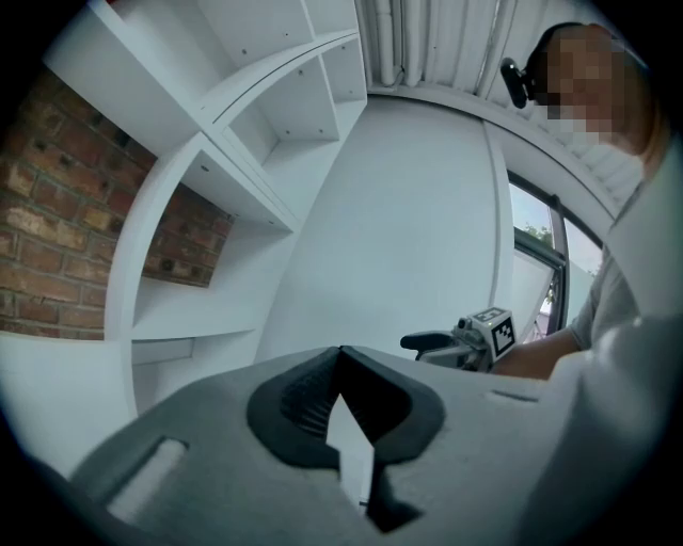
Q1. Depth to the spot at (469,230), please.
A1. 62 cm

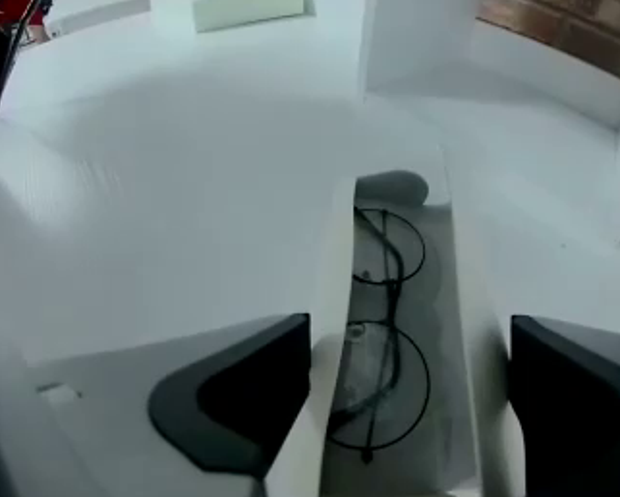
Q2. Depth to the spot at (398,93), please.
A2. 27 cm

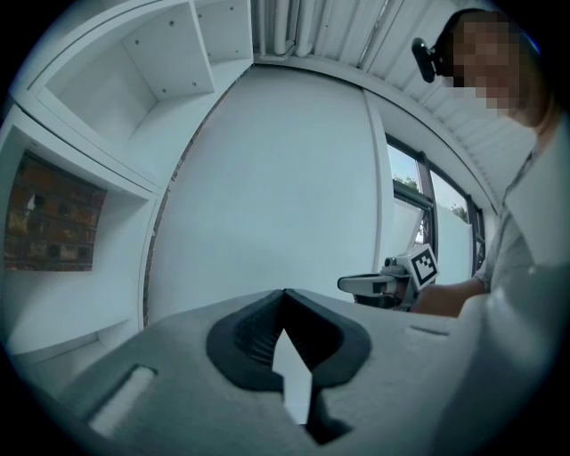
Q3. Depth to the spot at (403,188), please.
A3. 94 cm

